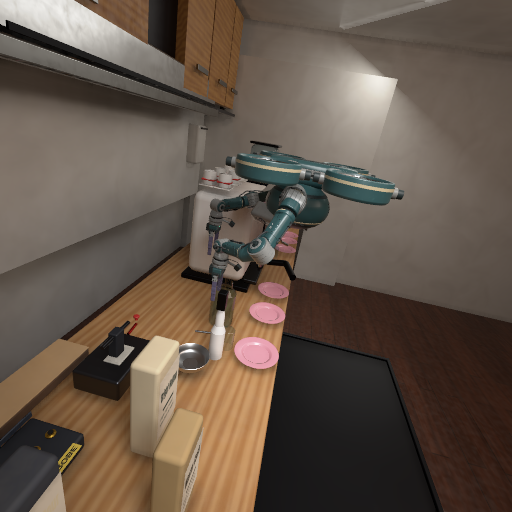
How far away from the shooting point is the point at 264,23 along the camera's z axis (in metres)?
3.359

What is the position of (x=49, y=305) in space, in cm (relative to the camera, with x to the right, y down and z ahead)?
(-155.8, 37.3, 220.5)

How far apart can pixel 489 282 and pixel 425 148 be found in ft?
6.632

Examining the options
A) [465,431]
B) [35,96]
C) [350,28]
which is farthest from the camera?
[350,28]

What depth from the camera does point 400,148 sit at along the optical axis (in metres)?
3.556

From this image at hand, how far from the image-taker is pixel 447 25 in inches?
104.83

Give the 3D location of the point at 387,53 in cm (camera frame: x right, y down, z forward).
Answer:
(146.3, -225.3, 325.3)

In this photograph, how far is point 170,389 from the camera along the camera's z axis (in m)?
0.823

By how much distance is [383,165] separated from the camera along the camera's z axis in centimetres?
365.5

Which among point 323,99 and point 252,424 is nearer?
point 252,424

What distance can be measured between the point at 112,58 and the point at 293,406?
5.946 feet

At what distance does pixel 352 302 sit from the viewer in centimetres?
382.3

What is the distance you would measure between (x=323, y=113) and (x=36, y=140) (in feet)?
9.606

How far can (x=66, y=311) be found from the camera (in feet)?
7.873

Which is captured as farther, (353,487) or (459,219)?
(459,219)

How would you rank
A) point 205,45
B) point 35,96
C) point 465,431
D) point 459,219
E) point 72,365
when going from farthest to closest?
1. point 459,219
2. point 205,45
3. point 465,431
4. point 35,96
5. point 72,365

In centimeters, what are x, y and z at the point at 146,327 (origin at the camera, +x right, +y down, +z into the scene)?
(-50.4, 32.9, 134.4)

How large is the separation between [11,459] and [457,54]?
447.8 centimetres

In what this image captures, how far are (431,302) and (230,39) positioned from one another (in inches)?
163.65

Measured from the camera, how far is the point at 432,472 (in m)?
1.883

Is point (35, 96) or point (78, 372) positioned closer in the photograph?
point (78, 372)

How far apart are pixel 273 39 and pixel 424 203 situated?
270.1 cm

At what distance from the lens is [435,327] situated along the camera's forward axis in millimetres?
3591
